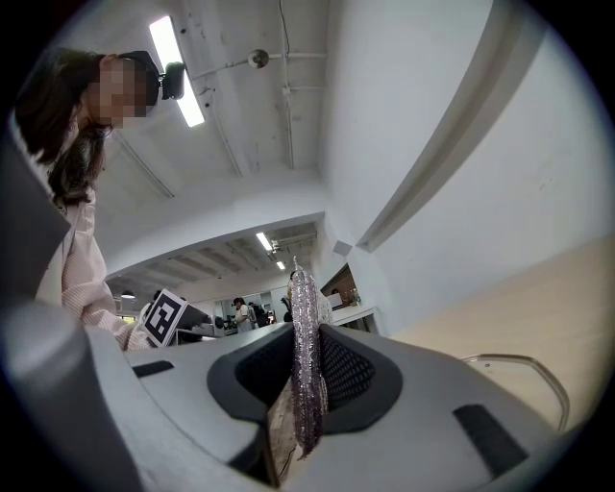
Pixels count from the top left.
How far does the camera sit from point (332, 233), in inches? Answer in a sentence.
The z-distance from the camera to point (332, 233) is 82.2 in.
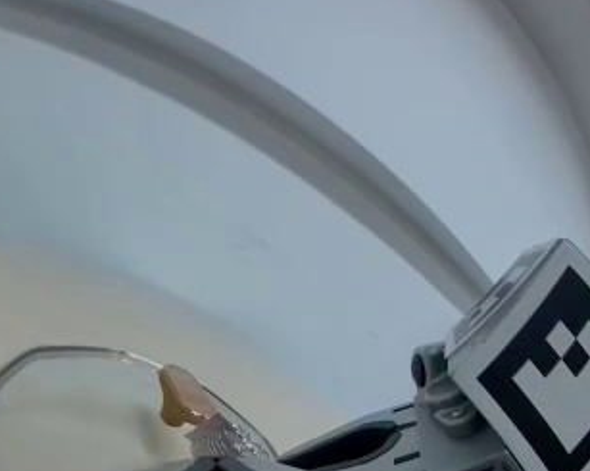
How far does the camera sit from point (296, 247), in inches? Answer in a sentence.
The z-distance from the camera to point (296, 247) is 42.1 in.
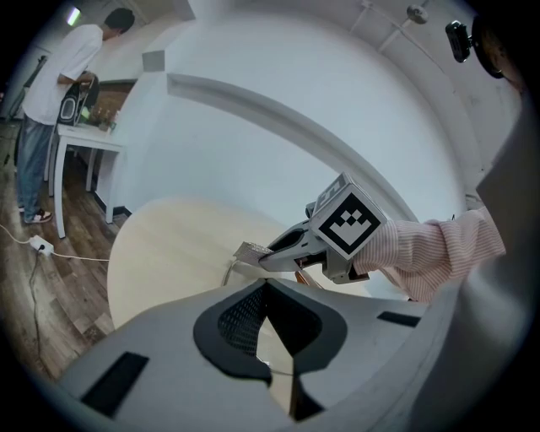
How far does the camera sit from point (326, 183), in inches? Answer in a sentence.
The z-distance from the camera to point (326, 183) is 37.1 in.
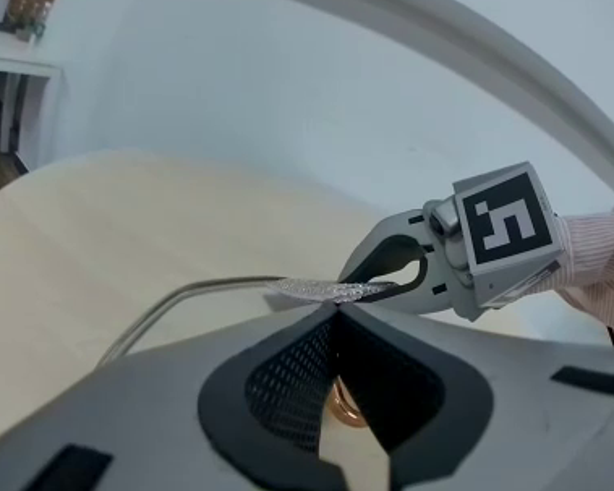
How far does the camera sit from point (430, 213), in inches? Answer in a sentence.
The z-distance from the camera to point (430, 213) is 7.8 in.
